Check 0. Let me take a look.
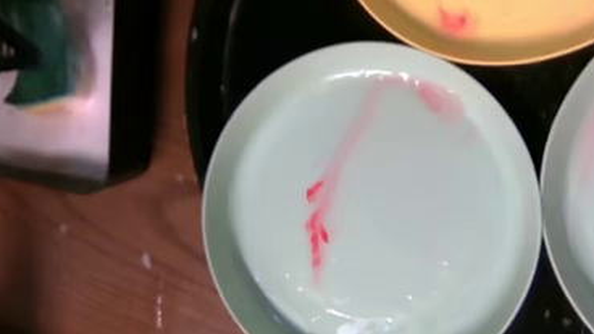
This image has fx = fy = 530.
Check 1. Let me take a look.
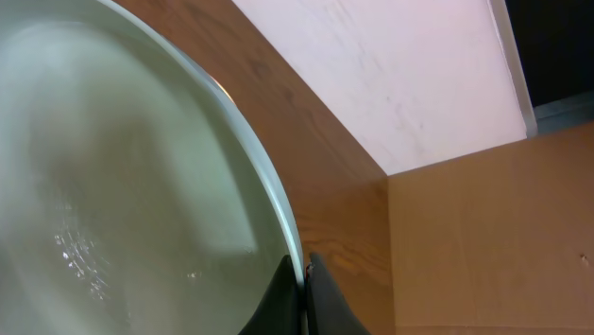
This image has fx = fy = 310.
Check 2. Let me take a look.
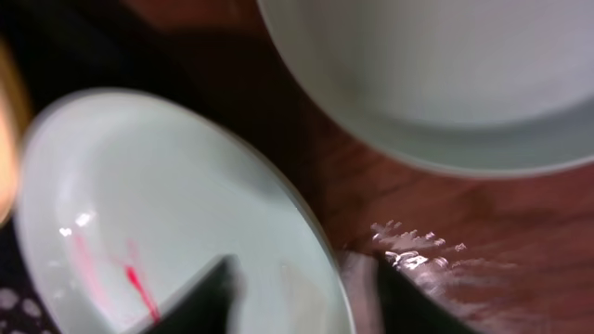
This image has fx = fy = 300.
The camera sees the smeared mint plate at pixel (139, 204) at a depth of 0.16 m.
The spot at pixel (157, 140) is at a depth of 0.15 m.
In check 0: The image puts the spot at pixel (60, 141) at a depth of 0.40 m.
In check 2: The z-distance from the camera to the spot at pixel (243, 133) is 0.15 m.
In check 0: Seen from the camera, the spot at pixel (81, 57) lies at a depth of 0.39 m.
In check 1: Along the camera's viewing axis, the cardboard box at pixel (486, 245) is 0.67 m out.
